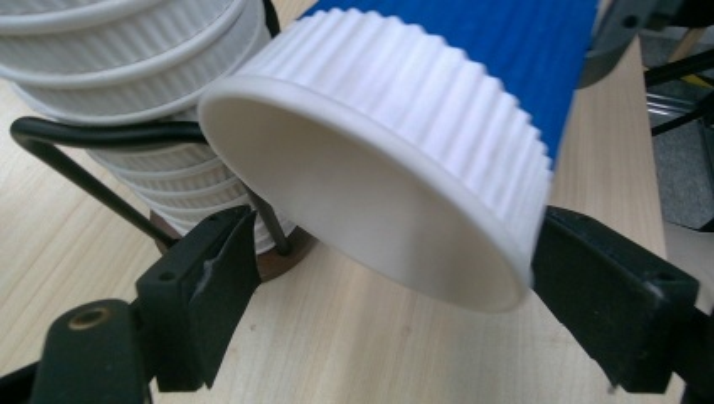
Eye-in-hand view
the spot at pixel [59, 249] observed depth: 219 mm
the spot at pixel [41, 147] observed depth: 115 mm
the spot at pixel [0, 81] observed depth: 280 mm
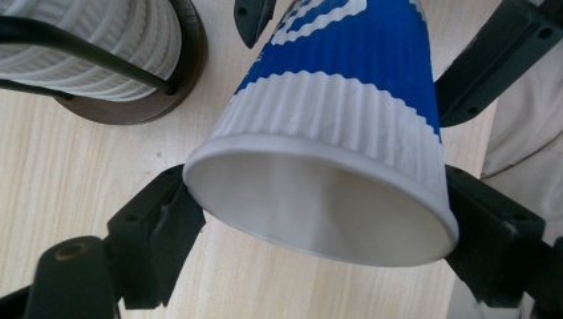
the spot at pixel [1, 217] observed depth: 194 mm
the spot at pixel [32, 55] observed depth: 94 mm
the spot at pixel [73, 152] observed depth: 194 mm
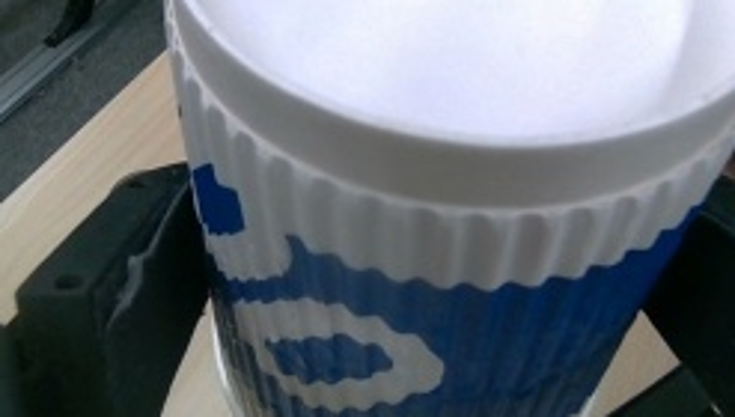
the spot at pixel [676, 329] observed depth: 93 mm
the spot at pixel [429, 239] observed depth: 55 mm
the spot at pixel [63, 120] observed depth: 1334 mm
